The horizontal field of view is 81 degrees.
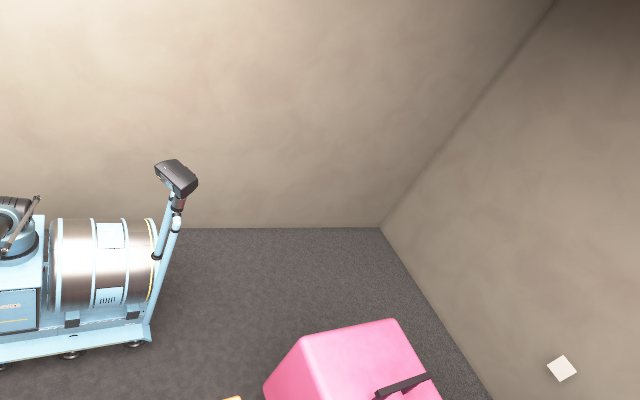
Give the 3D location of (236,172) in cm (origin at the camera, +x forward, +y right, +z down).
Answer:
(267.9, -59.4, -19.6)

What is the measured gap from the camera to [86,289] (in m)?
1.65

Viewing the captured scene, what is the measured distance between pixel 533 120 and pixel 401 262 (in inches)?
68.87

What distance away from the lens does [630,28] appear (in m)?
2.37

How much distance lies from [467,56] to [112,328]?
9.507 feet

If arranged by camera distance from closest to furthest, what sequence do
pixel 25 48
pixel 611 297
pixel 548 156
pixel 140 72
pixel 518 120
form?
pixel 25 48 < pixel 140 72 < pixel 611 297 < pixel 548 156 < pixel 518 120

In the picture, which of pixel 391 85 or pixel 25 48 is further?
pixel 391 85

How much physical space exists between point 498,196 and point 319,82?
1722 mm

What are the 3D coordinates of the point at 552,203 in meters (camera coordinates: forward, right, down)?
(2.701, 1.668, 0.025)

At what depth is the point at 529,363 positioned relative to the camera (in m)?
2.79

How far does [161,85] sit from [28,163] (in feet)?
2.73

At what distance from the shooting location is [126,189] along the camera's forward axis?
2401 millimetres

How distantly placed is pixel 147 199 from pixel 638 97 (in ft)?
10.49

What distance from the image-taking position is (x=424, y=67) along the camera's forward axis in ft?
8.83

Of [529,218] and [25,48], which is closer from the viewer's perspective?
[25,48]

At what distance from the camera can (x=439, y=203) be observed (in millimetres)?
3476

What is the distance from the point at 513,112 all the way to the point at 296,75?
178.4 centimetres

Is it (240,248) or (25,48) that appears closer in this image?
(25,48)

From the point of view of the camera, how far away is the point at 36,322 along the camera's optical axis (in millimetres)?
1677

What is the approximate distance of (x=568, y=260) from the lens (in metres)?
2.60

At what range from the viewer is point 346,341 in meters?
1.96

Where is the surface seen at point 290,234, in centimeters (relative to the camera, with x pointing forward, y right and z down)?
(336.0, -26.3, 30.8)

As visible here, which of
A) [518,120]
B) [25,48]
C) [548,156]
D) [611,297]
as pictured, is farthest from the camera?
[518,120]
